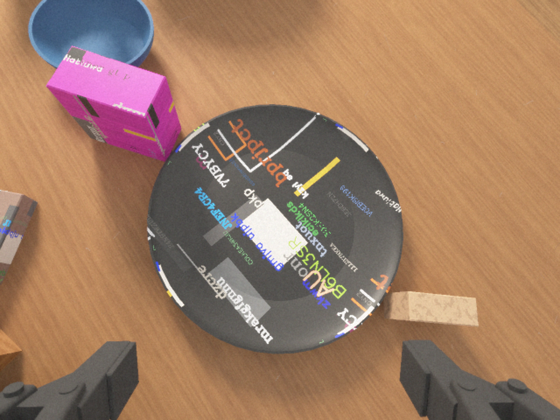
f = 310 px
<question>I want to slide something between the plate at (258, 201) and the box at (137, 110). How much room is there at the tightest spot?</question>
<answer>0.006 m.</answer>
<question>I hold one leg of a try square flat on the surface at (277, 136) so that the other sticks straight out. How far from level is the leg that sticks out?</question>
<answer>70 degrees.</answer>
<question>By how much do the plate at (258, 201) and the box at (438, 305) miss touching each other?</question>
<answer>0.004 m.</answer>
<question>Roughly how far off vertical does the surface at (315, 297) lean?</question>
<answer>72 degrees.</answer>
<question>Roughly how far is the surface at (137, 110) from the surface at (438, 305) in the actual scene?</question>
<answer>0.242 m.</answer>
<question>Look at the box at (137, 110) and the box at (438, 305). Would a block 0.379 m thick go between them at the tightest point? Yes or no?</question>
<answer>No.</answer>
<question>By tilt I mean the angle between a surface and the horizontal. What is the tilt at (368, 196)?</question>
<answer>22 degrees.</answer>
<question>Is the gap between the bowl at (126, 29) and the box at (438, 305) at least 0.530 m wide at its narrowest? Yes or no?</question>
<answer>No.</answer>
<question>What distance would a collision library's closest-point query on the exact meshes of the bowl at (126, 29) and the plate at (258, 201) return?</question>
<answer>0.075 m.</answer>
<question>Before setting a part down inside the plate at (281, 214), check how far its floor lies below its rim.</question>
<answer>0.016 m.</answer>
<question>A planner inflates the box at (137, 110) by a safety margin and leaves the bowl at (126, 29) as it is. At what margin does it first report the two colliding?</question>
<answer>0.010 m.</answer>
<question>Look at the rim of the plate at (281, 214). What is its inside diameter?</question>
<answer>0.198 m.</answer>
